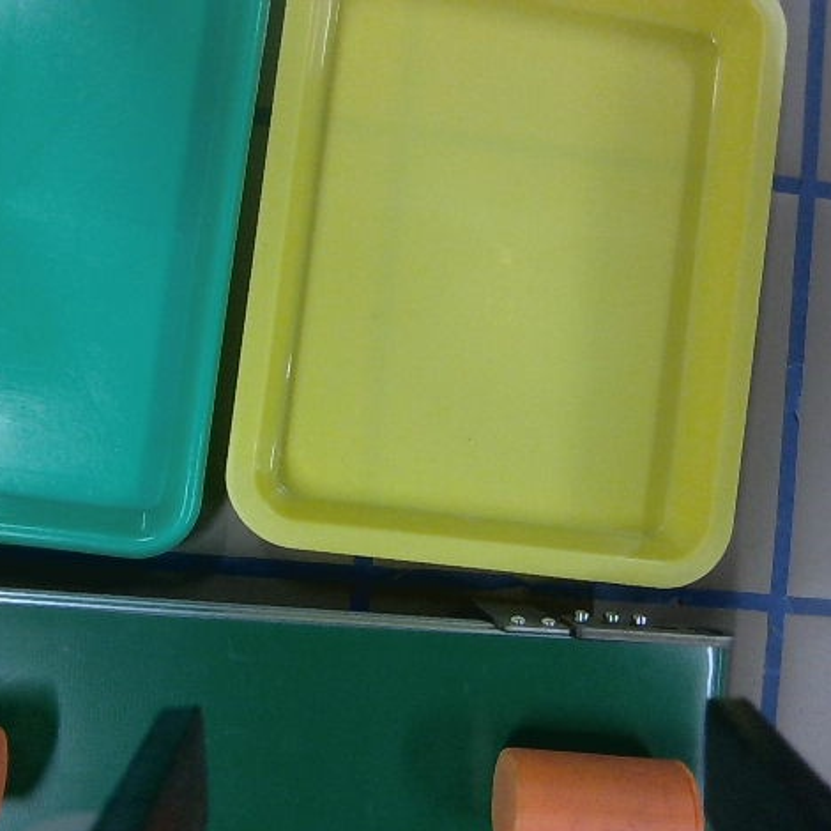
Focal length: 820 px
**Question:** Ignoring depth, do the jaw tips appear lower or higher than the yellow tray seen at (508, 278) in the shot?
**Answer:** Lower.

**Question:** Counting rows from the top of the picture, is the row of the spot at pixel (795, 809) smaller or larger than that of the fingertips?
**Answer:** Larger.

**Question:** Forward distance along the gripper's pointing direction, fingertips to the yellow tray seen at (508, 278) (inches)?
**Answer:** Around 11.8 in.

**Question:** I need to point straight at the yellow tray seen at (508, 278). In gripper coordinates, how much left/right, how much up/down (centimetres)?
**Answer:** 5.3 cm to the right, 10.5 cm up.

